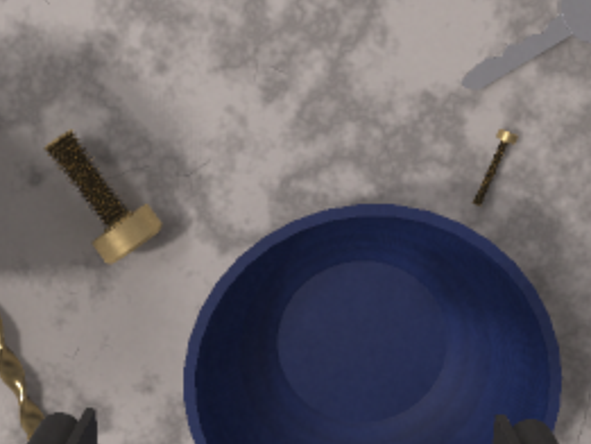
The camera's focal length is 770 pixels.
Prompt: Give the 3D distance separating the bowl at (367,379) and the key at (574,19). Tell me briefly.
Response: Estimated: 4.7 inches.

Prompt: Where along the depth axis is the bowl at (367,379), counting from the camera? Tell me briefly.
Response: About 9.1 inches.

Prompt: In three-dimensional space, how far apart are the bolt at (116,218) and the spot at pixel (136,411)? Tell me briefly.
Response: Roughly 2.5 inches.

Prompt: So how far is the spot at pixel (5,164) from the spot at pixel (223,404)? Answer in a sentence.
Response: That's roughly 3.7 inches.

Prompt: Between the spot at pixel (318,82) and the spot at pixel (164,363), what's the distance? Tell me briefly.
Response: Roughly 3.8 inches.

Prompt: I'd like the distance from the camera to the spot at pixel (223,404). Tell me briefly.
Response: Approximately 8.4 inches.

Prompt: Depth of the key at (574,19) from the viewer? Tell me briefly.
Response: Estimated at 8.3 inches.

